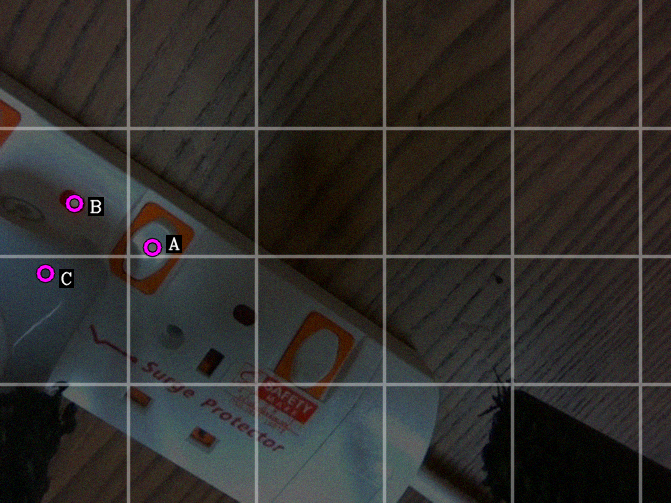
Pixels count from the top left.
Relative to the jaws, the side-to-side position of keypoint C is 0.05 meters to the left.
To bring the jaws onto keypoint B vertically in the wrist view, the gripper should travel 0.03 meters up.
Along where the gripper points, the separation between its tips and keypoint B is 0.04 meters.
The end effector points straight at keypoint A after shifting 0.03 meters to the left and 0.02 meters up.
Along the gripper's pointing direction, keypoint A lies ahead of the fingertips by 0.04 meters.
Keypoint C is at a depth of 0.10 meters.
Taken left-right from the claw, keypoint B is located 0.05 meters to the left.
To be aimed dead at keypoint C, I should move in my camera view up.
